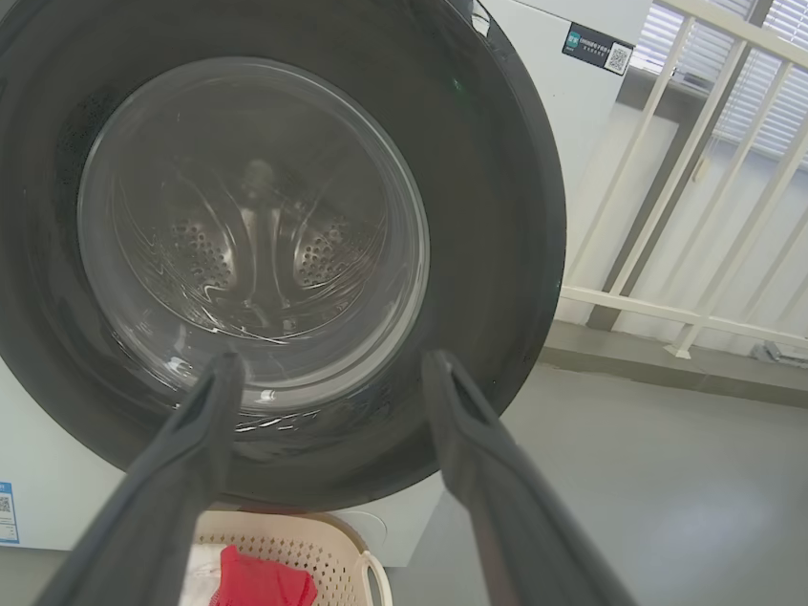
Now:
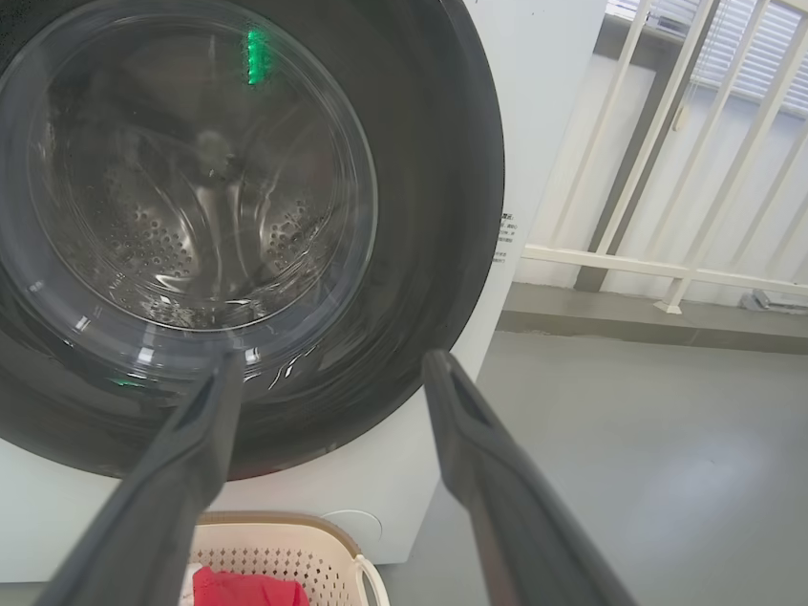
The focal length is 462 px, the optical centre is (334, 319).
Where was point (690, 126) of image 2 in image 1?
[709, 178]
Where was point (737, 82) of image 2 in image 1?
[758, 139]
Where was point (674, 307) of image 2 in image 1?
[684, 352]
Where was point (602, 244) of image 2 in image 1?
[616, 285]
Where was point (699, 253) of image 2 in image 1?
[712, 301]
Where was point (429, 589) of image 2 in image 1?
[426, 595]
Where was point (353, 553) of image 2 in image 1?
[361, 549]
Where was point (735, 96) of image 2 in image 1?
[755, 152]
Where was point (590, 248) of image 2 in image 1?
[604, 288]
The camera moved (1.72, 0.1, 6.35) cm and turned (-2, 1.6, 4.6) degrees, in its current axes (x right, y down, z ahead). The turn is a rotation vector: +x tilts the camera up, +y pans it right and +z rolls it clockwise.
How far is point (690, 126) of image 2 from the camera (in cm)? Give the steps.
Same point in image 1: (709, 178)
Lens distortion: too large to triangulate
Depth ≈ 132.5 cm
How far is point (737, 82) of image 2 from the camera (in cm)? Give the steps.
Same point in image 1: (758, 139)
Lens distortion: too large to triangulate
Depth ≈ 128.1 cm
